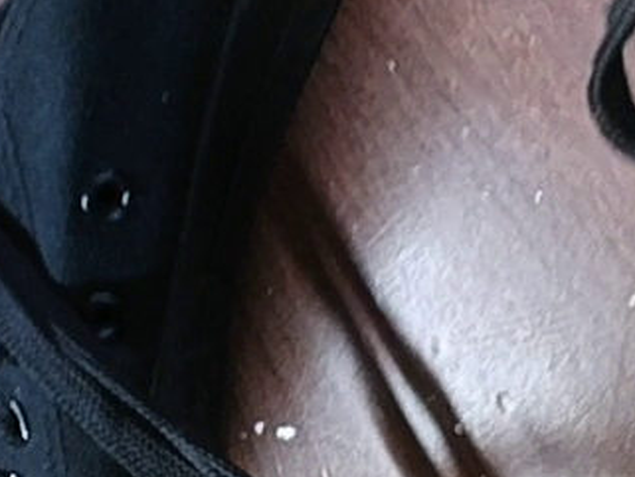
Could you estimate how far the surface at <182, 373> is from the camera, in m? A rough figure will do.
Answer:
Roughly 0.13m.
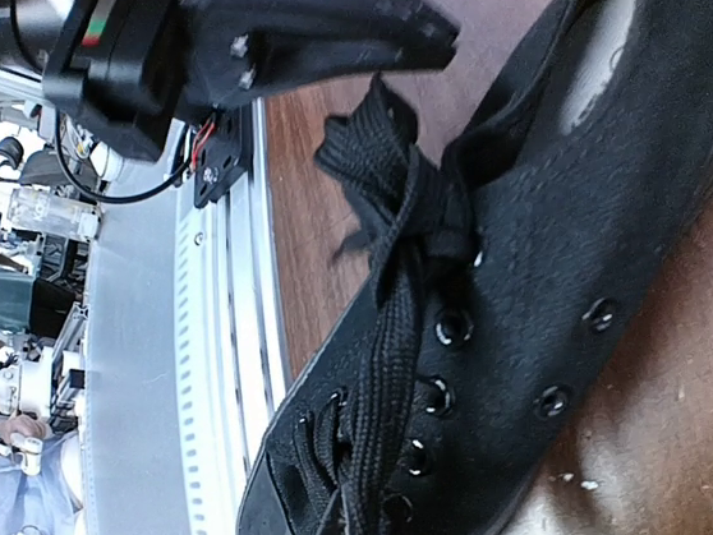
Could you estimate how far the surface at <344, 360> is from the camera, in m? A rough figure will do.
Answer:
Roughly 0.13m.
